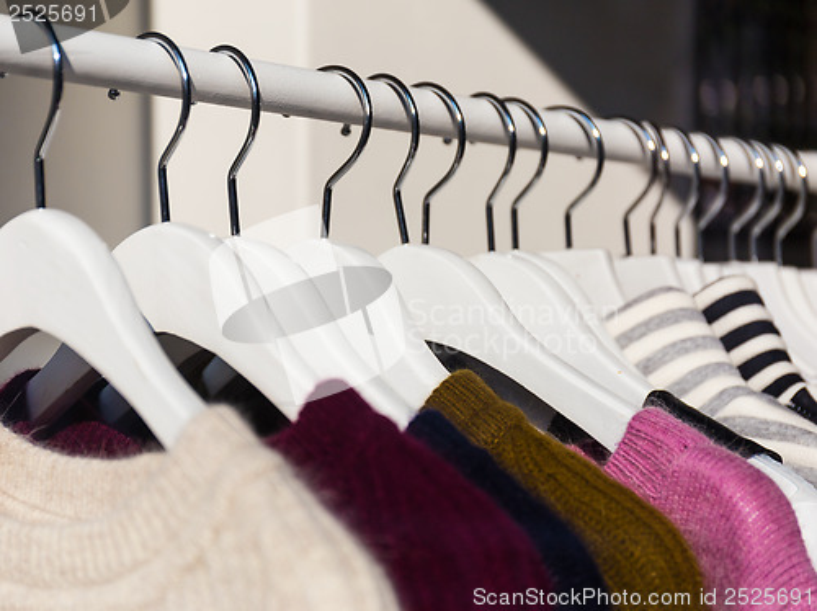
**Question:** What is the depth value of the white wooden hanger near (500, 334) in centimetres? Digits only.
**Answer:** 77.5

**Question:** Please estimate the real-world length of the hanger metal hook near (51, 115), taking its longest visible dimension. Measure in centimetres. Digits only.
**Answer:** 9.0

